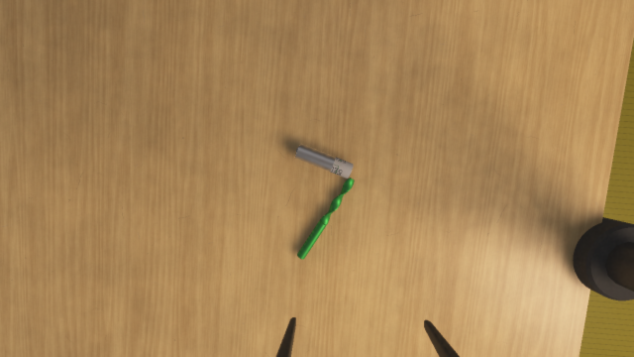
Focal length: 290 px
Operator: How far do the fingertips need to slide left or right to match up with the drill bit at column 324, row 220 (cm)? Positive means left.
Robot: +1.6
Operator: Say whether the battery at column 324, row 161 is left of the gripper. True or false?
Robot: True.
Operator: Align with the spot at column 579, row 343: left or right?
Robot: right
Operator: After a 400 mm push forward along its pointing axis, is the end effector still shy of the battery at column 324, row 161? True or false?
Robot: False.
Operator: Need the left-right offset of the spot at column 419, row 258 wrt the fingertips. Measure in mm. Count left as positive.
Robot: -98
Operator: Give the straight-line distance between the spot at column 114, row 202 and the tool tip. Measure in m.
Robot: 0.342
